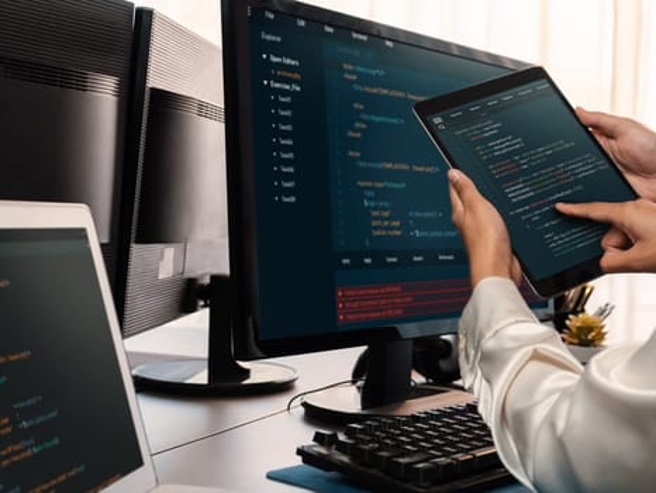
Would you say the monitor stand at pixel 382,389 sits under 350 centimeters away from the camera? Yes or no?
yes
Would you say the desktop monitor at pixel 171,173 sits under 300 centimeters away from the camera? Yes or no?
yes
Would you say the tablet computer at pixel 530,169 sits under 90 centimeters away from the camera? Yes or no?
no
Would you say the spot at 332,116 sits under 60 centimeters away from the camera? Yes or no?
no
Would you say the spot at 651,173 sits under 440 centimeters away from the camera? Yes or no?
yes
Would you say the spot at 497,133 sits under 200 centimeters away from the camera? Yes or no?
yes
